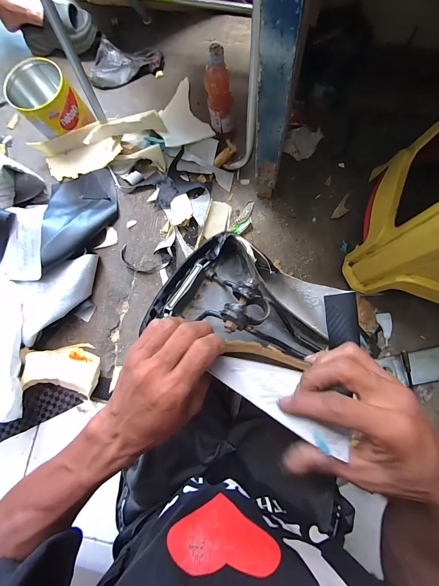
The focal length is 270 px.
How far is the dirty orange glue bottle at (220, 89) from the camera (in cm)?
64.7
